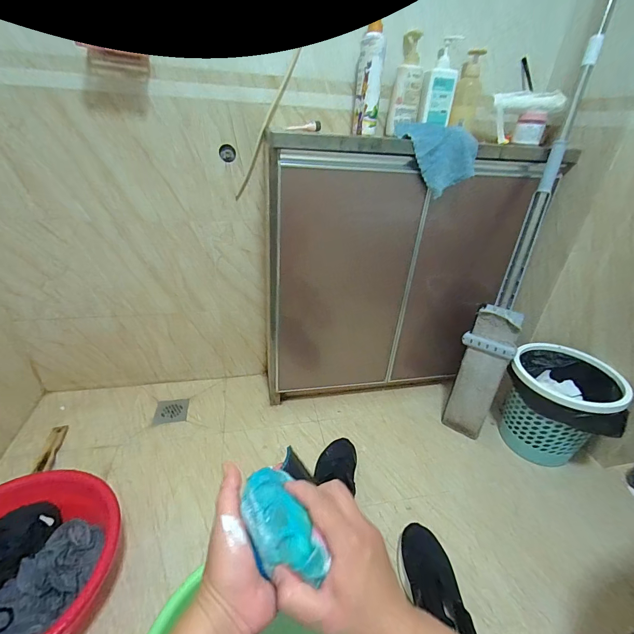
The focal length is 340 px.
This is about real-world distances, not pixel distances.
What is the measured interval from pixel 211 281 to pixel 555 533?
1.118m

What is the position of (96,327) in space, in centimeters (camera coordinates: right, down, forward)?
(-67.7, 3.1, 103.4)

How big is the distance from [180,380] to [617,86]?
58.39 inches

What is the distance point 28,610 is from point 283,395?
72.8cm

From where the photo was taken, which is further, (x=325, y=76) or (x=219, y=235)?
(x=219, y=235)

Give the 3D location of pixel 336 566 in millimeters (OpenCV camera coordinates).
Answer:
(16, 204, 276)

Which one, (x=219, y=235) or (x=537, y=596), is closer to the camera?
(x=537, y=596)

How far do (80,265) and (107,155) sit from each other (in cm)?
31.1

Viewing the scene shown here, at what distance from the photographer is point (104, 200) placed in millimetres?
878

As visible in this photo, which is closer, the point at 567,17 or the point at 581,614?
the point at 581,614

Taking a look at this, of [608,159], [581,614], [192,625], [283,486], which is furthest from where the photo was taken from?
[608,159]

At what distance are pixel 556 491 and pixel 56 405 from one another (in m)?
1.471

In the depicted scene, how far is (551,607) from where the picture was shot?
2.228ft

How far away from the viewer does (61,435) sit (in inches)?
38.05

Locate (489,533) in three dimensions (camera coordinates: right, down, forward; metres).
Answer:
(0.411, 0.516, 0.803)

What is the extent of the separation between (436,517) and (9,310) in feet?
4.140

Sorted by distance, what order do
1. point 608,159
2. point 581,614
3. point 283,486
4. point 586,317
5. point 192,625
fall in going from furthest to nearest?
point 586,317, point 608,159, point 581,614, point 283,486, point 192,625

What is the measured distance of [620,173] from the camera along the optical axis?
82.5cm

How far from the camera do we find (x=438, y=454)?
984 mm

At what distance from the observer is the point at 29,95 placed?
74.6cm

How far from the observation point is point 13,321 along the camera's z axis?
94.3cm

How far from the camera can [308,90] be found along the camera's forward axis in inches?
33.02

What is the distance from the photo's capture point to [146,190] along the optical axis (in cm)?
88.5
